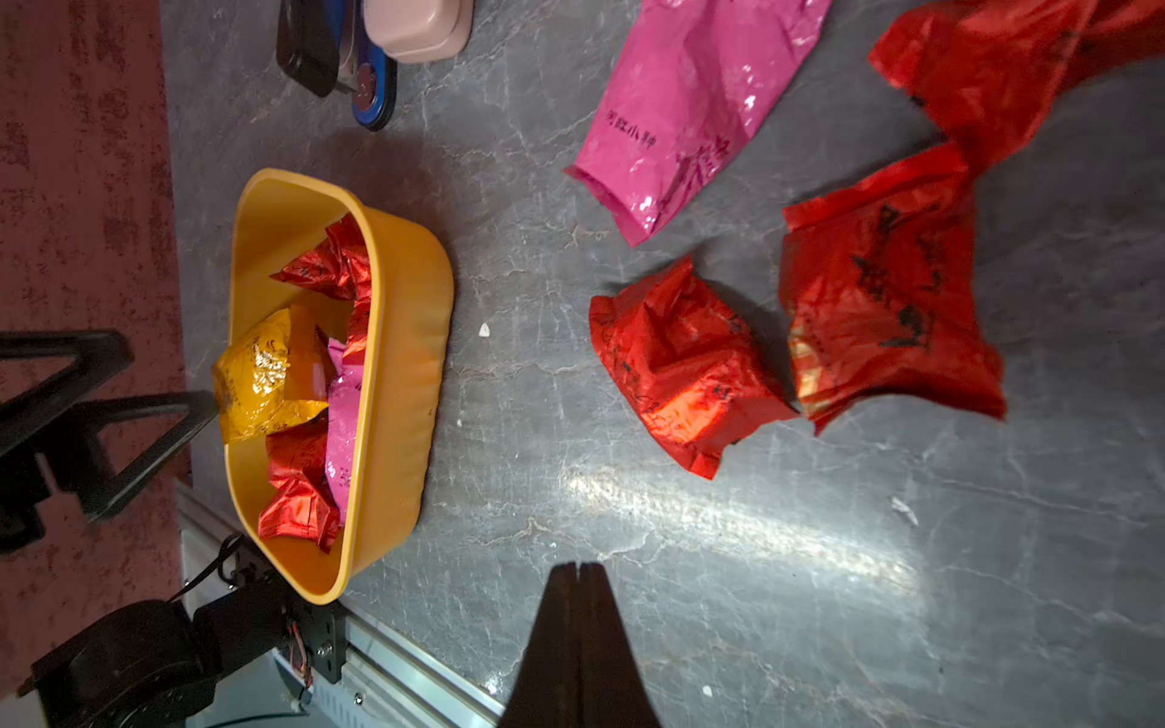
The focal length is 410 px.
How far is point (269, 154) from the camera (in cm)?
37.5
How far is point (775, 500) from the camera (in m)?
0.18
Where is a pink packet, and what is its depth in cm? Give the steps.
Pixel: (687, 108)
Edge pixels: (622, 50), (752, 137)
Size in pixels = sqrt((752 - 622)^2 + (137 - 50)^2) = 156 px
Real size ≈ 6.2 cm
Distance = focal length * real size / size in pixels = 410 * 6.2 / 156 = 16.3 cm
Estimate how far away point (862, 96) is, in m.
0.15
